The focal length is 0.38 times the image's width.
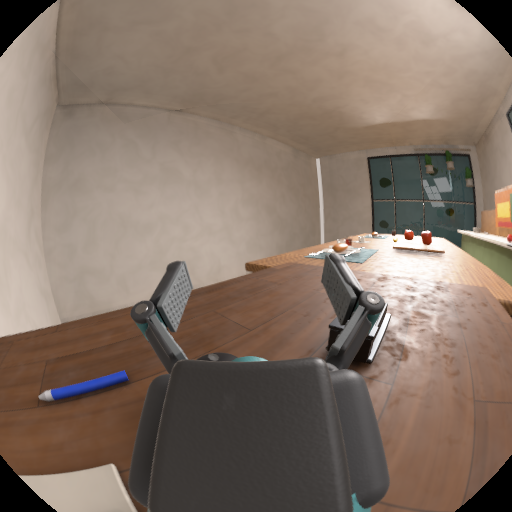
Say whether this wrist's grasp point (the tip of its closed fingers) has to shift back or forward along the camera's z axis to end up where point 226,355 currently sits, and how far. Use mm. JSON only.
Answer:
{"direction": "forward", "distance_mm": 83}

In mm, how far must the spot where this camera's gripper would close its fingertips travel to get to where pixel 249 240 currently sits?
3746

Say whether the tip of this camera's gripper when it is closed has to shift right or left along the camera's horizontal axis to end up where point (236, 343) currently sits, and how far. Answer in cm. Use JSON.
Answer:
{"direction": "left", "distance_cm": 3.3}

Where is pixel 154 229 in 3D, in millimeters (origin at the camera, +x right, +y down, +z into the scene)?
(-1466, -383, 2543)

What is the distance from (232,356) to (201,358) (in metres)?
0.04

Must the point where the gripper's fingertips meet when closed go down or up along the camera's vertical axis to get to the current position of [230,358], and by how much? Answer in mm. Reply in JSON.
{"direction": "down", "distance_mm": 113}

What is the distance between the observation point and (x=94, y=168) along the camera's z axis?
70.10 inches

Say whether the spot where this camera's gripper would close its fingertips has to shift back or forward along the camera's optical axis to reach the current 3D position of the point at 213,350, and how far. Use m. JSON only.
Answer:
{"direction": "forward", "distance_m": 0.153}

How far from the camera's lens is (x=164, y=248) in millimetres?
2682

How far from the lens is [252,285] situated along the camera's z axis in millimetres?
618

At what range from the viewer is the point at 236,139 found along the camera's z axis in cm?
337.5

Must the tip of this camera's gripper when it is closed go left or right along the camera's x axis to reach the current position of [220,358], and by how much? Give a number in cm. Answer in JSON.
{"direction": "left", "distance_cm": 4.3}

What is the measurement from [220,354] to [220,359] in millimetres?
10

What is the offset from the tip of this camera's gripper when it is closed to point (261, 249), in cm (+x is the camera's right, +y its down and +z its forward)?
(11.6, -14.8, 399.2)

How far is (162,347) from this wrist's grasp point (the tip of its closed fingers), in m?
0.08

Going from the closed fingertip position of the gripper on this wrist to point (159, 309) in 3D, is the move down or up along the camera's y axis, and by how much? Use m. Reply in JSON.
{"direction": "down", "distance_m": 0.018}

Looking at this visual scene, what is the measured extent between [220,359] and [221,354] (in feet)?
0.03

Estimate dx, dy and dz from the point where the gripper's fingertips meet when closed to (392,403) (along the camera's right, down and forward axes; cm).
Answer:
(15.6, 15.8, 0.2)

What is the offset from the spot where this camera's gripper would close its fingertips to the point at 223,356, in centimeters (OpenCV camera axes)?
(-4.0, 11.3, 8.1)
